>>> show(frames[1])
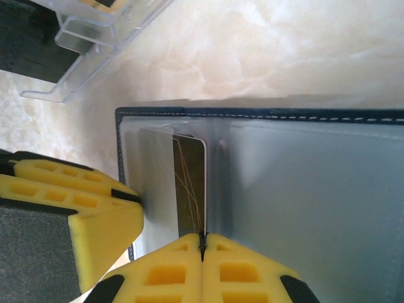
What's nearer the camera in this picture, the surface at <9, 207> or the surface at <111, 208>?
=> the surface at <9, 207>
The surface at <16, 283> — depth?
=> approximately 9.0 cm
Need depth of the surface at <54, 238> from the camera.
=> approximately 9.0 cm
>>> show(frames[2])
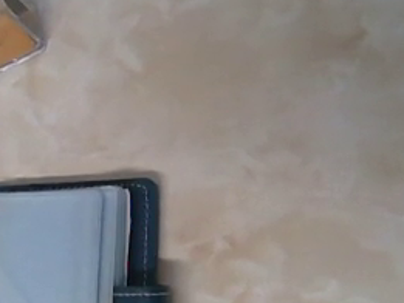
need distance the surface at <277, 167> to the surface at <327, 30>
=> approximately 5.2 cm
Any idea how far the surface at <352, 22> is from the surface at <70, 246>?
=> approximately 13.2 cm
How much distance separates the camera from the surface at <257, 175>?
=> approximately 22.5 cm
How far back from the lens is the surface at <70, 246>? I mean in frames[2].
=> approximately 23.0 cm
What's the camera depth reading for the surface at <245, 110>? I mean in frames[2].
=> approximately 23.2 cm
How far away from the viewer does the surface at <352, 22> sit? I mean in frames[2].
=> approximately 22.5 cm
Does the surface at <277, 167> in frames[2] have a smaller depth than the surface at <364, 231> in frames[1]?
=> no
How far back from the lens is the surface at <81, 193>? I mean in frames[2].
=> approximately 23.4 cm
